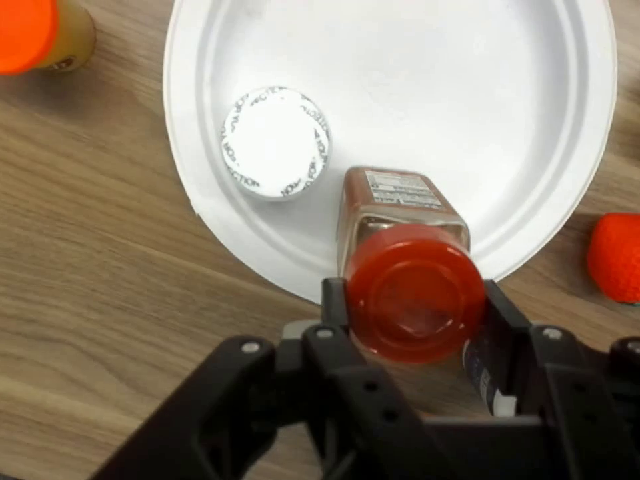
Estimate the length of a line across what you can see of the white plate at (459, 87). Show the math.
Physical size ≈ 21.3 cm
Edges: (173, 150), (602, 150)
Size in the image = 602 − 173 = 429 px
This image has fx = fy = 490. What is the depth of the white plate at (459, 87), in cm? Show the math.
Depth = focal length × physical size ÷ size in the image = 490 × 21.3 ÷ 429 = 24.3 cm
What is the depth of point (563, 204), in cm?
24.8
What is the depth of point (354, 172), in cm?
23.4
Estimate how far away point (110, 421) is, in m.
0.297
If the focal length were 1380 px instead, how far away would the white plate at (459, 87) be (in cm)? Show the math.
Depth = focal length × physical size ÷ size in the image = 1380 × 21.3 ÷ 429 = 68.5 cm
